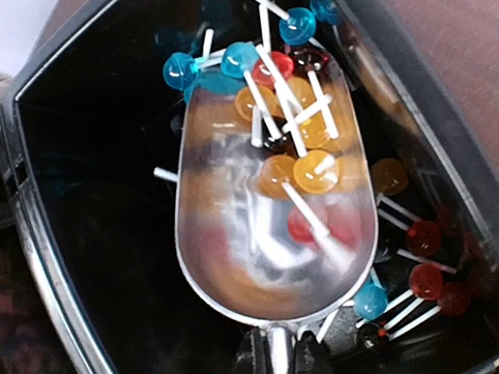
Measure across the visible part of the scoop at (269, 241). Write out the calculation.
True size ≈ 5.8 cm
Edges: (179, 261), (376, 218)
Size in the image = √((376 - 179)² + (261 - 218)²) = 202 px
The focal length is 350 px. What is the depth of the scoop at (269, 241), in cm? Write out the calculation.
Depth = focal length · true size / size in the image = 350 · 5.8 / 202 = 10.0 cm
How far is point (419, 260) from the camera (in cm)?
15.3
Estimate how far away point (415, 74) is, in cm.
8.0
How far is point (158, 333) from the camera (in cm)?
12.0
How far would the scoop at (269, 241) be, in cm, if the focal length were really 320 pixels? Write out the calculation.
Depth = focal length · true size / size in the image = 320 · 5.8 / 202 = 9.2 cm
